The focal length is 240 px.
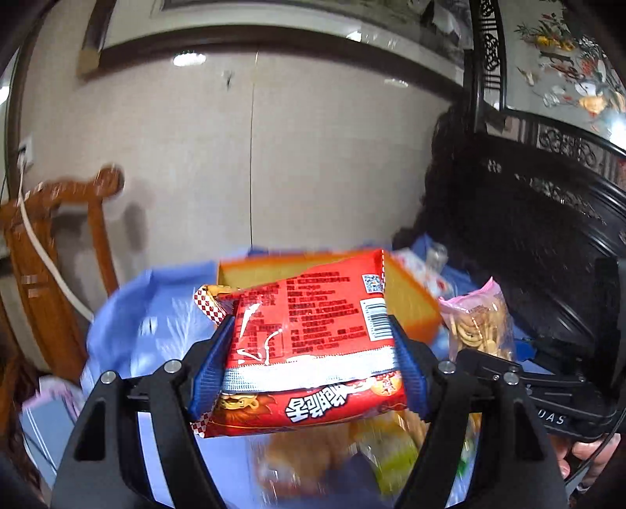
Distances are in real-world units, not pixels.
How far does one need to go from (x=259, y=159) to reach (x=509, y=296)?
0.685 metres

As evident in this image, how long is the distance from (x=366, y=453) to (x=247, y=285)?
1.155ft

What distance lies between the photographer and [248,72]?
1.278ft

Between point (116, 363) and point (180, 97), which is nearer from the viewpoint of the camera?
point (116, 363)

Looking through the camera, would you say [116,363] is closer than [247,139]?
Yes

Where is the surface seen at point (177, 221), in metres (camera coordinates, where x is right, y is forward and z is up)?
(-0.310, 0.502, 0.085)

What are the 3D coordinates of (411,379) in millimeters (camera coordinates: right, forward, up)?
(38, 75, -45)

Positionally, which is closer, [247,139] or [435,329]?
[435,329]

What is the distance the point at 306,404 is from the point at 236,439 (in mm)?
261

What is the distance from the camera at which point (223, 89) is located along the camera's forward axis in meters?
0.393

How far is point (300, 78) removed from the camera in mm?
428

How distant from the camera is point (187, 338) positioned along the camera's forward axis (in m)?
0.388

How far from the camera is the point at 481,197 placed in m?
0.532

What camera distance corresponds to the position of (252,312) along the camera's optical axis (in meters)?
0.111

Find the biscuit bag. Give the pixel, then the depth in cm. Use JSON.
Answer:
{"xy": [477, 325], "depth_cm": 14.1}

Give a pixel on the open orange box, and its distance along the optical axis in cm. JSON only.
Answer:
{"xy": [411, 309], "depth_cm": 41.2}

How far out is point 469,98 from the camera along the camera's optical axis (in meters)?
0.466

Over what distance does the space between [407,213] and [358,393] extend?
0.704 m

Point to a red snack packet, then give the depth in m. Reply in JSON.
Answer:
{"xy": [309, 337], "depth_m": 0.102}

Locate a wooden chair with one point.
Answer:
(31, 262)

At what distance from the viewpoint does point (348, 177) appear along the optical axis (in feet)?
1.919
